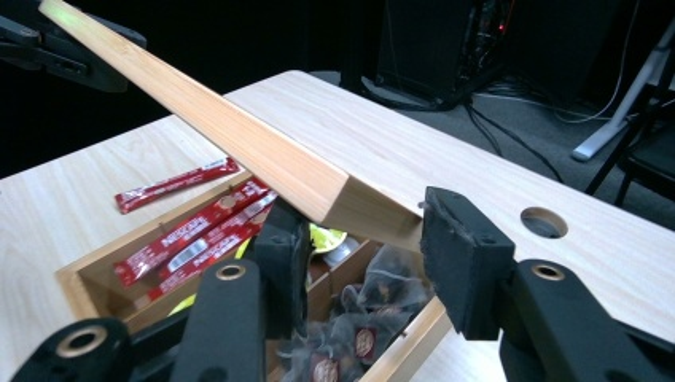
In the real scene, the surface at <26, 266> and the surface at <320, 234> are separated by 12.6 inches, point to point.
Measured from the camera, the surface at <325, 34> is 65.4 inches away.
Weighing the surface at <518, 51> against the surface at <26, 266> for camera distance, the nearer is the surface at <26, 266>.
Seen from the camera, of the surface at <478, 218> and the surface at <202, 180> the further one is the surface at <202, 180>.
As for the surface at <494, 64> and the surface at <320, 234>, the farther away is the surface at <494, 64>.
